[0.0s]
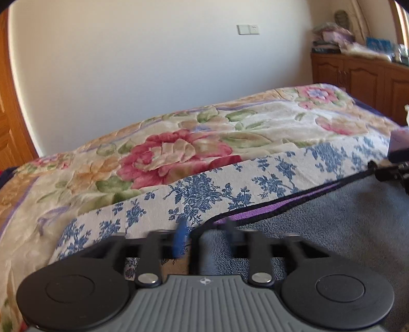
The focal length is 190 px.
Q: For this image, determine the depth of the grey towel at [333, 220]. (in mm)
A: approximately 159 mm
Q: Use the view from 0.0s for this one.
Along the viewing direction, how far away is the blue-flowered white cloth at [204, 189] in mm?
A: approximately 264 mm
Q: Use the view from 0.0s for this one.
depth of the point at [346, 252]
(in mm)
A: approximately 124 mm
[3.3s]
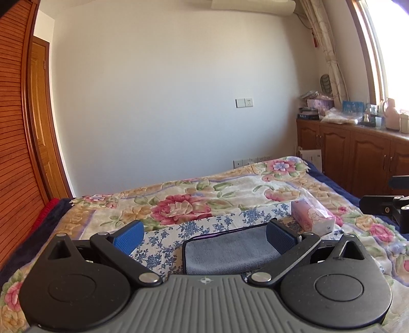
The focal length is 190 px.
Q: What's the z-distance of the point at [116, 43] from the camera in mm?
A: approximately 1338 mm
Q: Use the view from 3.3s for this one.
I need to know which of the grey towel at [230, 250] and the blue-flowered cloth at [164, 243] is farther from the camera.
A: the blue-flowered cloth
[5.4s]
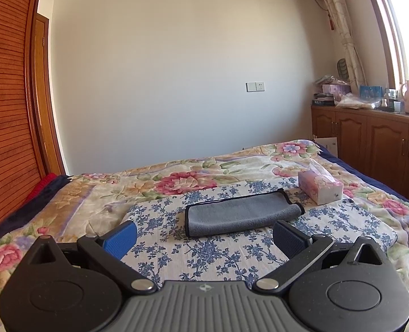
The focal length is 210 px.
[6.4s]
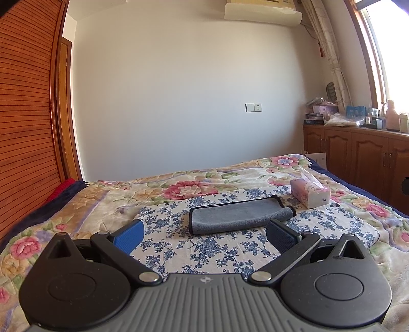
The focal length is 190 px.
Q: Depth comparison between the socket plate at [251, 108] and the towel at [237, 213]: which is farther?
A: the socket plate
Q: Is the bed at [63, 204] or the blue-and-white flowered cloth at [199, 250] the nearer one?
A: the blue-and-white flowered cloth
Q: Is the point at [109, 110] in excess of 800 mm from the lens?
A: yes
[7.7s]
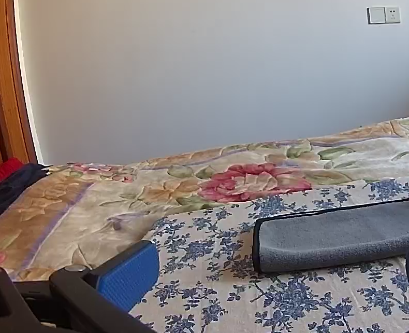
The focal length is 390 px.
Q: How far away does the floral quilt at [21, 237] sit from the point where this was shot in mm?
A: approximately 724 mm
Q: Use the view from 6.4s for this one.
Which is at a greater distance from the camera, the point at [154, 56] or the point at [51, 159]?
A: the point at [154, 56]
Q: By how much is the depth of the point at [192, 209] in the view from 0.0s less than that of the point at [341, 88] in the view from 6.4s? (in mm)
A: 1154 mm
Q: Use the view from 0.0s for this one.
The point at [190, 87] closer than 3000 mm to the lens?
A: yes
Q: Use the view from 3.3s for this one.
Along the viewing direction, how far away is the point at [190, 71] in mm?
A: approximately 1561 mm
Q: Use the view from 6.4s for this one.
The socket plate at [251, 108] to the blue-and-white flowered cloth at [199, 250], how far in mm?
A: approximately 1728 mm
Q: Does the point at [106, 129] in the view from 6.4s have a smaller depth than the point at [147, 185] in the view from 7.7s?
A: no
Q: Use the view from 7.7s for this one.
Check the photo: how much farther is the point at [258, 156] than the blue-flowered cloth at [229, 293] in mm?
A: approximately 618 mm
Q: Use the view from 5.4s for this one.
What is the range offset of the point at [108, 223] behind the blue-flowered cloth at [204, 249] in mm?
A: approximately 201 mm
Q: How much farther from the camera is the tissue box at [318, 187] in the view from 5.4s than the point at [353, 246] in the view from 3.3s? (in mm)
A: 448 mm
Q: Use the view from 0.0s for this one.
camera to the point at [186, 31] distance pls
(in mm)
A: approximately 1128 mm
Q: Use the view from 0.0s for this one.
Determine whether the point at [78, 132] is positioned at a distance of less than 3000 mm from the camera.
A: yes
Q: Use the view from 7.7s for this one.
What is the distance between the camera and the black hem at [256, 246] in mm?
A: approximately 539 mm
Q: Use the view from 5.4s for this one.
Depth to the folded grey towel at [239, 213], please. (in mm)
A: approximately 548 mm
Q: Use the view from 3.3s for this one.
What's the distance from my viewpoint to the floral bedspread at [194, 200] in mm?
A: approximately 895 mm
